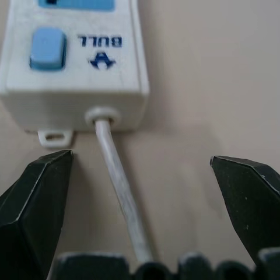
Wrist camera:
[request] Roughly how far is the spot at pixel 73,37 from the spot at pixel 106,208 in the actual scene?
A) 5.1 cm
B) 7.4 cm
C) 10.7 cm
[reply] B
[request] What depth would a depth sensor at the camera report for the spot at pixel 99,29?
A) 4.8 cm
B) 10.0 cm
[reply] B
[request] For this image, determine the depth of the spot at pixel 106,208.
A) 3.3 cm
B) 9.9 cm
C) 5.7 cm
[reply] B
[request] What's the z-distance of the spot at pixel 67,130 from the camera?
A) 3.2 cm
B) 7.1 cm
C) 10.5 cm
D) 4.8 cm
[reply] C
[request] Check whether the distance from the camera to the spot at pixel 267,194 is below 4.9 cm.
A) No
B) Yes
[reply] A
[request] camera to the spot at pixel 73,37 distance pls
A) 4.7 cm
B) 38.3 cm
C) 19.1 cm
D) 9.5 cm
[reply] D
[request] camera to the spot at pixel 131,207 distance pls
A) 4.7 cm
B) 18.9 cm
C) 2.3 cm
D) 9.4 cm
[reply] D
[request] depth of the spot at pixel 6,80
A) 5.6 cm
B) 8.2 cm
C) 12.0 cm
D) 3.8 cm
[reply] B
